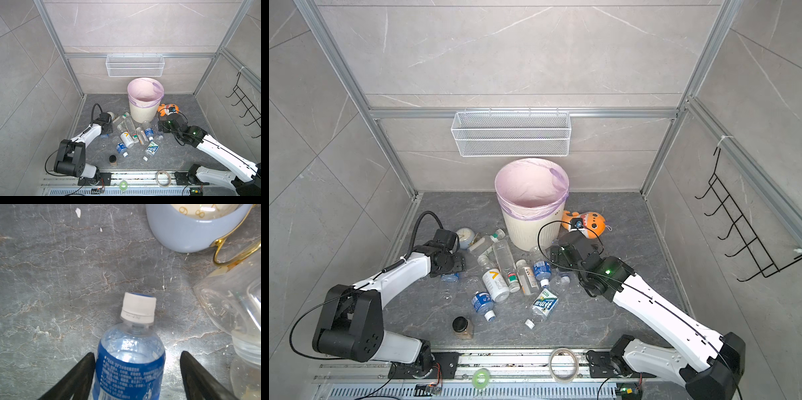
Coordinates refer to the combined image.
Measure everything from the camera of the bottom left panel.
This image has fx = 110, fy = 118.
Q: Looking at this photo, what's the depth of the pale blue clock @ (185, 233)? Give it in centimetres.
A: Looks like 8.5 centimetres.
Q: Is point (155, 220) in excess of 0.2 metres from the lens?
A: no
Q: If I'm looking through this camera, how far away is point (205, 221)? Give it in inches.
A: Maybe 2.9 inches.
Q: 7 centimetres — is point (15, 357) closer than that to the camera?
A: no
